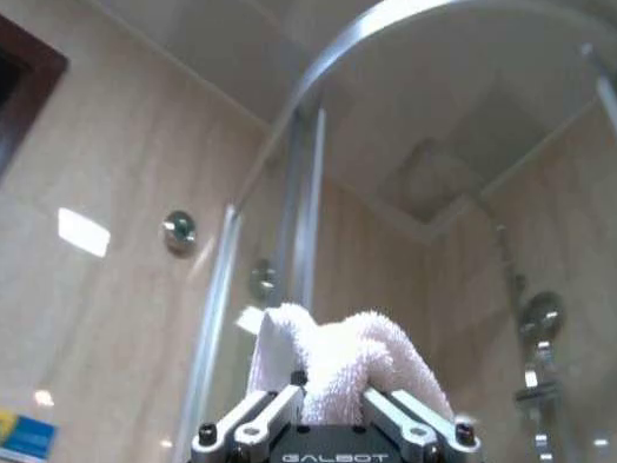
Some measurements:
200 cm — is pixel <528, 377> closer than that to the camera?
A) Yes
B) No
A) Yes
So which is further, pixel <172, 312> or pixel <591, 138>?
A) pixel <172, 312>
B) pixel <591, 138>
B) pixel <591, 138>
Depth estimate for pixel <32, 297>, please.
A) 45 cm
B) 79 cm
B) 79 cm
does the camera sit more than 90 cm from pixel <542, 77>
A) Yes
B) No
A) Yes
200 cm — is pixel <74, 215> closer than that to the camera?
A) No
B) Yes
B) Yes
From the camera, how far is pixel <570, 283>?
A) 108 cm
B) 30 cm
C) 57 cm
A) 108 cm
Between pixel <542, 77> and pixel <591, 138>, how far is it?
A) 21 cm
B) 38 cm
A) 21 cm
